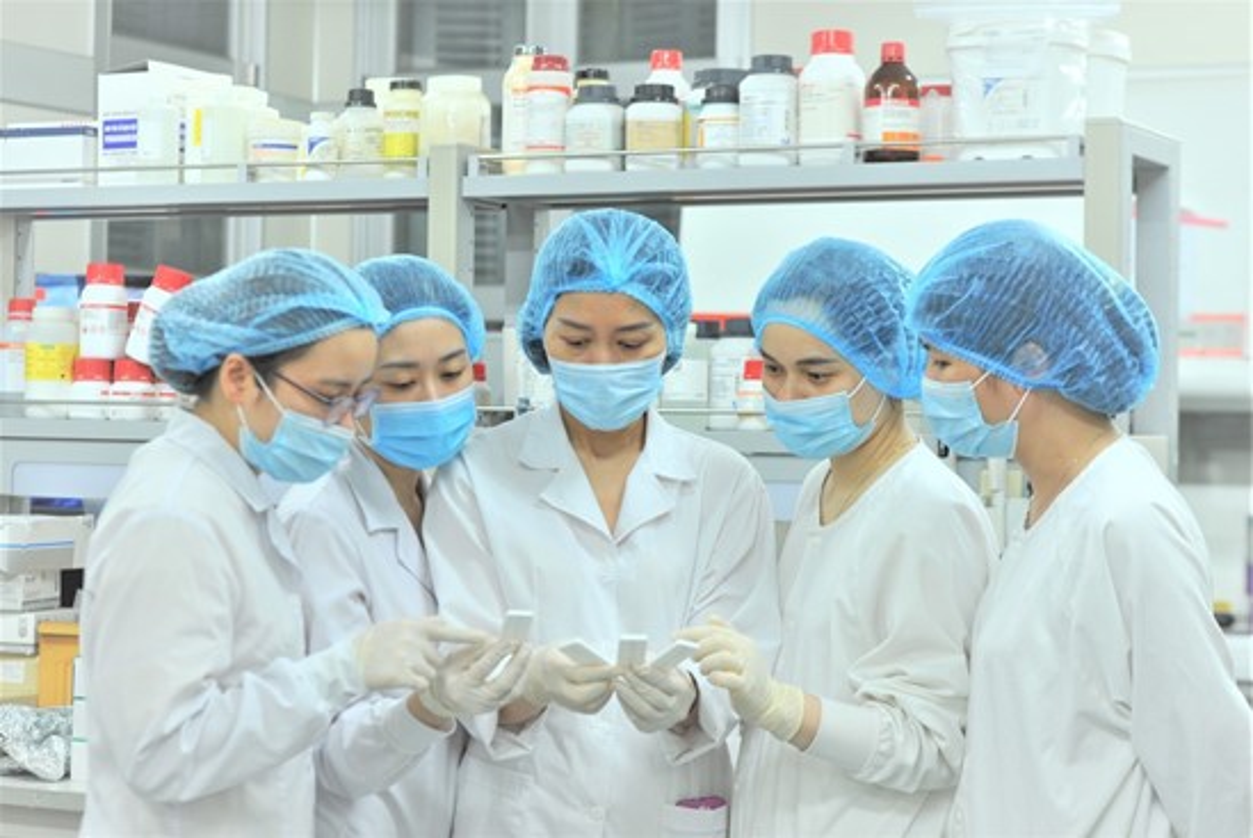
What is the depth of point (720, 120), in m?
2.715
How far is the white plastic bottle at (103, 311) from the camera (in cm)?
323.6
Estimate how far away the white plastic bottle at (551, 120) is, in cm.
282.2
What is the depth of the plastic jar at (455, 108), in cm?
295.7
